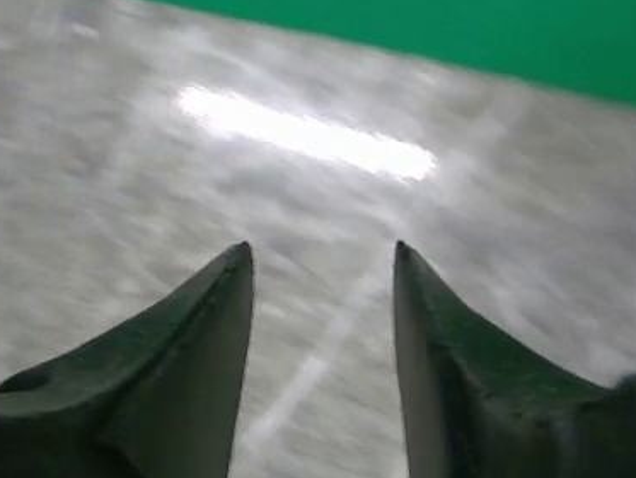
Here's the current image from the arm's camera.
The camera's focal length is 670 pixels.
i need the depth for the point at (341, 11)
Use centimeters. 20.2
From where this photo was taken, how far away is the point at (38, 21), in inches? 9.9
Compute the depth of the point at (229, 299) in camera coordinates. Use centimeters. 12.1
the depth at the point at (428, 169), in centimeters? 21.2
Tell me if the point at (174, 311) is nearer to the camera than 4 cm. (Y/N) N
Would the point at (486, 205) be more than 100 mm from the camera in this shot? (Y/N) Y
